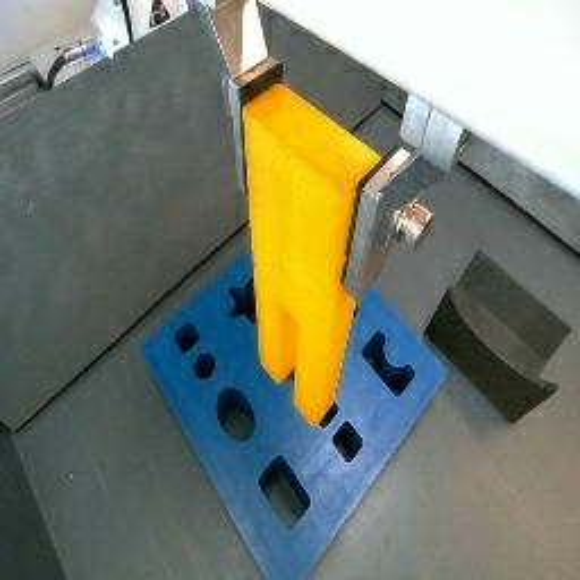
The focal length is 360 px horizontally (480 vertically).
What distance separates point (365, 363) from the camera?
362 mm

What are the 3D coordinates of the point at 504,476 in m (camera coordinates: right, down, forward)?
(0.229, 0.143, 0.363)

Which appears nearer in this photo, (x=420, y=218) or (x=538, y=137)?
(x=538, y=137)

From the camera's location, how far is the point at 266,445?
328mm

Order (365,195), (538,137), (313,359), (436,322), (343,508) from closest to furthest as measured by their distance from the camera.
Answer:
1. (538,137)
2. (365,195)
3. (313,359)
4. (343,508)
5. (436,322)

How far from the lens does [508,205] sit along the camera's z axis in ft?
1.717

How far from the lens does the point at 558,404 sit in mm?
396

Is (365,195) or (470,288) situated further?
(470,288)

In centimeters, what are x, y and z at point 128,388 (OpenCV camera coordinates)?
(-17.6, 8.2, 40.1)

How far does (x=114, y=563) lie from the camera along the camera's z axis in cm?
33.0

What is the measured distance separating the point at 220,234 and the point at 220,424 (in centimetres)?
19.7

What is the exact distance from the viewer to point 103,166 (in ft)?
1.296

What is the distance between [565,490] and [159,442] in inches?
16.54

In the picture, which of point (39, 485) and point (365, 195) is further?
point (39, 485)

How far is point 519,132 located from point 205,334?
13.34 inches

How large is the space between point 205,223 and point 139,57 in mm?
160

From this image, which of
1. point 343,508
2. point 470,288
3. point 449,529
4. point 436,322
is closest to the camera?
point 343,508

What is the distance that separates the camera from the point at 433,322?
0.411 meters

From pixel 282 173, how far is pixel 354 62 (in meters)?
0.507

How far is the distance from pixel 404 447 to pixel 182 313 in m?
0.261

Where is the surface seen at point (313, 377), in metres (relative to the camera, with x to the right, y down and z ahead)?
(0.017, 0.035, 0.194)

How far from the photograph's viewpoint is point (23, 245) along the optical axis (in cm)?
36.3

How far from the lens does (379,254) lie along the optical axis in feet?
0.410
